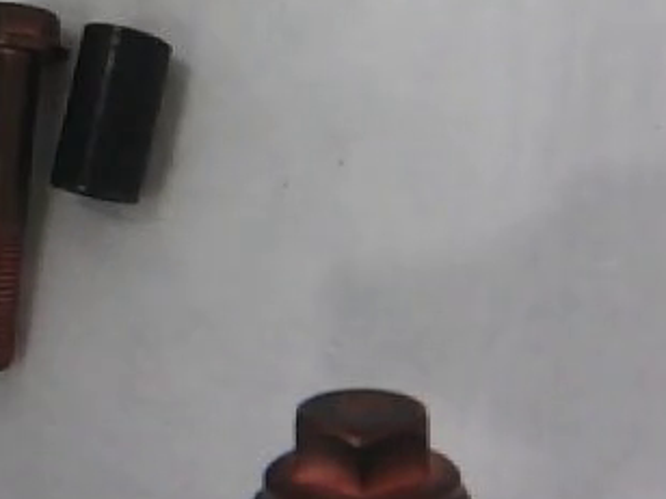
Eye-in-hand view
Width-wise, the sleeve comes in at 1.6 cm.
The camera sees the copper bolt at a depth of 9.5 cm.
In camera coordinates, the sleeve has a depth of 19.8 cm.
